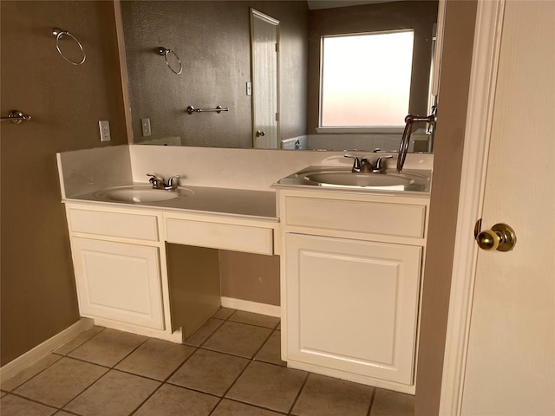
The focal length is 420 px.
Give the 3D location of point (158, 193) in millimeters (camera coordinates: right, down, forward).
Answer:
(-620, -74, 2178)

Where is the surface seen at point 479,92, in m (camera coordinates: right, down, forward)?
(0.45, -0.26, 0.93)

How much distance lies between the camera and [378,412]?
161 cm

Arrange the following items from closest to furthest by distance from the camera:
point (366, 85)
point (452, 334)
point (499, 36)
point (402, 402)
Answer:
point (499, 36) → point (452, 334) → point (402, 402) → point (366, 85)

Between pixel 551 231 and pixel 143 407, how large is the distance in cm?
155

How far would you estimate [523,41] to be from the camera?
2.78ft

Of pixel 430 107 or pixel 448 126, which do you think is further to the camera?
pixel 430 107

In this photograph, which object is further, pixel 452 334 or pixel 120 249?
pixel 120 249

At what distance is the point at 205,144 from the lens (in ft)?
7.36

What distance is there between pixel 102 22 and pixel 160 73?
0.36m

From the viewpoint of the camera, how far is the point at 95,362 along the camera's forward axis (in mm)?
1953

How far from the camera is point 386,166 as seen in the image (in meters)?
1.89

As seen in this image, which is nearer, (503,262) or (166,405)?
(503,262)

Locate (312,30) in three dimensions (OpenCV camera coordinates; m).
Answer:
(0.17, -0.84, 1.98)

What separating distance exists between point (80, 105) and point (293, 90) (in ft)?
3.45

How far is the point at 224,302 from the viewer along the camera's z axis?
2.45 m

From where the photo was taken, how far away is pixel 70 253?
2098 mm

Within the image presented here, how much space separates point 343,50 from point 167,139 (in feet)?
3.43

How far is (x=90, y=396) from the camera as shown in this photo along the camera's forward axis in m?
1.73

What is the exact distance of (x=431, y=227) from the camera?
1.07 m

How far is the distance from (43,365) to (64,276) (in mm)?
411

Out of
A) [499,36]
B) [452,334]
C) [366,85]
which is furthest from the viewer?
[366,85]

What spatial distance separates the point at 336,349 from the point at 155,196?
119cm
